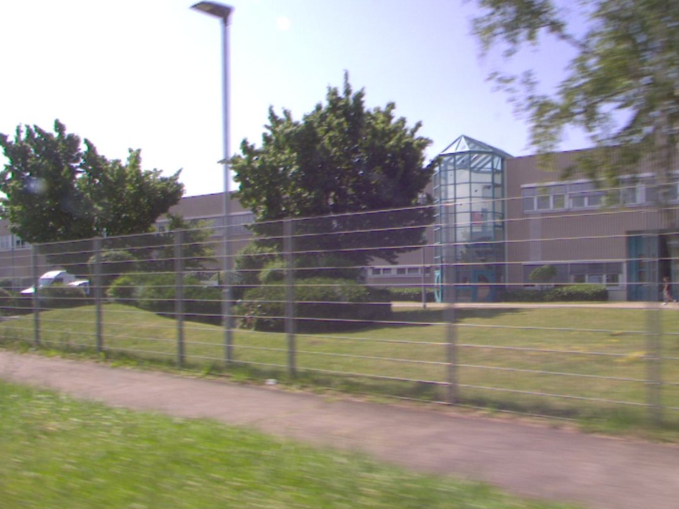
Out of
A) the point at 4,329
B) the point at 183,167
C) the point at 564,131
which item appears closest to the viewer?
the point at 564,131

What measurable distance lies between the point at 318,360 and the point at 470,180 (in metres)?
37.8

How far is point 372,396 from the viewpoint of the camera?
23.9 ft

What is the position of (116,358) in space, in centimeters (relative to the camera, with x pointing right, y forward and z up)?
(-371, 1156, -170)

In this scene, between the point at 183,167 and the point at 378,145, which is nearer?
the point at 378,145

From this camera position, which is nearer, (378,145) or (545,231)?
(378,145)

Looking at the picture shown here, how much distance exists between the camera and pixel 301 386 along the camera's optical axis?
8.17 metres

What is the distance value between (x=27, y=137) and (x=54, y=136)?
181 cm

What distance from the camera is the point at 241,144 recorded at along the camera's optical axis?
2417cm

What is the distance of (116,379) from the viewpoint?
9838 mm

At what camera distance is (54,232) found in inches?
1230

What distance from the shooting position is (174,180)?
32.9m

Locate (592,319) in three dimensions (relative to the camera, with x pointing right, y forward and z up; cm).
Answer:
(740, 1806, -182)

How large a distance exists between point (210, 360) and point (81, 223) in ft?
74.9

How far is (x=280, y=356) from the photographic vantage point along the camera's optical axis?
1027cm

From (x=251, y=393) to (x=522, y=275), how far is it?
133 ft

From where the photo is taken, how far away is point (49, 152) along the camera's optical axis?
99.4ft

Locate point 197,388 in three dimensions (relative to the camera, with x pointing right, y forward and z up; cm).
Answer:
(-182, 874, -169)

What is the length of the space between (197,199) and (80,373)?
59414 millimetres

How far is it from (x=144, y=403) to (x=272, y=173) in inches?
641

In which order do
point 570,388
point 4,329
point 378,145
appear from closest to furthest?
point 570,388, point 4,329, point 378,145

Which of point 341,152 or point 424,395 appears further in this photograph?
point 341,152

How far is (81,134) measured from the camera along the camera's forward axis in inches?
1270
